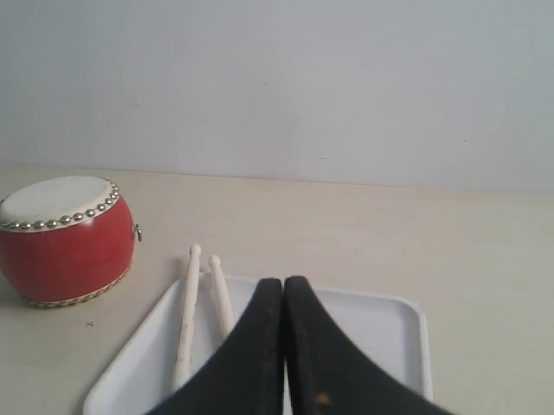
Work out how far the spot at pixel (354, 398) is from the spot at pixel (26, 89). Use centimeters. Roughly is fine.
The distance is about 84 centimeters.
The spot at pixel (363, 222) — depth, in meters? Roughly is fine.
I'd estimate 0.59 meters.
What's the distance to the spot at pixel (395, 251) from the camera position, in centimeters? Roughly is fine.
The camera is 53 centimeters from the spot at pixel (395, 251).
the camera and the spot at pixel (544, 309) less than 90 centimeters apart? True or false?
true
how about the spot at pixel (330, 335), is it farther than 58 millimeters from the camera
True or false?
true
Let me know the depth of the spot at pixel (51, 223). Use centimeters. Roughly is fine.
Somewhere near 40 centimeters.
